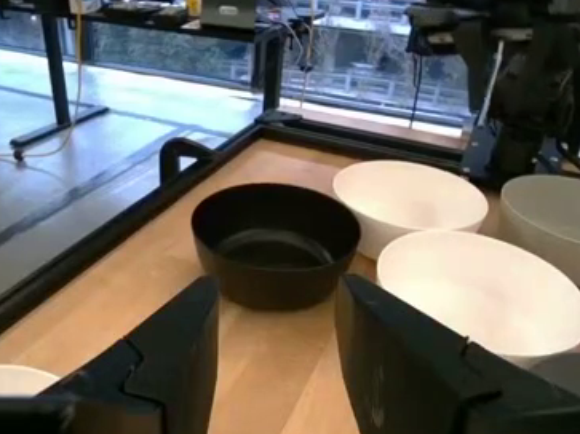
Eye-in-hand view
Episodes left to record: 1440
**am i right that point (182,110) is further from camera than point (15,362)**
yes

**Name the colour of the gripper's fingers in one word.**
Black

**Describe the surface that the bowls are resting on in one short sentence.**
The bowls are on a light brown wooden tabletop.

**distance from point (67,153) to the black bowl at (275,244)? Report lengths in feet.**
8.3 ft

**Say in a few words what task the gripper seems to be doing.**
Reaching for a bowl

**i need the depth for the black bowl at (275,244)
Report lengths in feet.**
1.8 ft

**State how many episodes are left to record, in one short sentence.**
There are 1440 episodes left to record.

